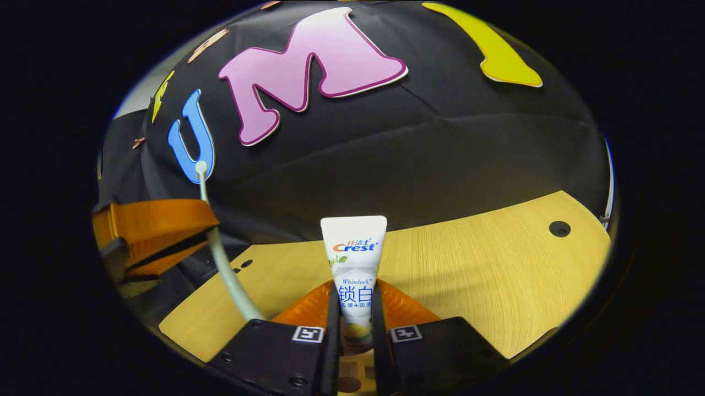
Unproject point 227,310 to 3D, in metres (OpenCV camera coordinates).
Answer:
(-0.314, 0.305, 0.274)

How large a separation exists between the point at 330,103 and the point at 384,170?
0.172 m

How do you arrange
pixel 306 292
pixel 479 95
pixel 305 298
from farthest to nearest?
pixel 306 292 > pixel 479 95 > pixel 305 298

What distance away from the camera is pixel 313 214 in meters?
0.437

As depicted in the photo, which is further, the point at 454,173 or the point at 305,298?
the point at 454,173

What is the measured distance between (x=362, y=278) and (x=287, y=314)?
58 mm

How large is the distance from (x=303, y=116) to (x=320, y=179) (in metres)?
0.151

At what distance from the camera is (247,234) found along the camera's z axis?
582mm

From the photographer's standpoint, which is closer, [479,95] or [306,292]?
[479,95]

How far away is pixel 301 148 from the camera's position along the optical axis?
32.6cm

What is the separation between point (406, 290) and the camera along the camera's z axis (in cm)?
23.2

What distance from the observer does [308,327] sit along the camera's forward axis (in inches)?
2.58

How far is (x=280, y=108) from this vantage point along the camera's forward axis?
0.278 metres

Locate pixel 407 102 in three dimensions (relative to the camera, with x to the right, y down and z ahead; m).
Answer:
(0.089, -0.187, 0.239)

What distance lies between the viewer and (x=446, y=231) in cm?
33.3

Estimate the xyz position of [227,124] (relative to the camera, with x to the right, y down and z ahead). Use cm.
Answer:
(-30.6, -21.5, 30.9)

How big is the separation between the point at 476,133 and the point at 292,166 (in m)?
0.370

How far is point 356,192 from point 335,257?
0.866 feet

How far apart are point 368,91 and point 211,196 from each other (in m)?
0.609

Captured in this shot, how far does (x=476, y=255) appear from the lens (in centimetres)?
23.3

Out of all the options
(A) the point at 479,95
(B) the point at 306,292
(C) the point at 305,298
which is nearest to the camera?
(C) the point at 305,298

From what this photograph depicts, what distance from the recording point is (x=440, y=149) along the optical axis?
0.901ft

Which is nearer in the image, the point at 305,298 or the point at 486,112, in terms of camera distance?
the point at 305,298
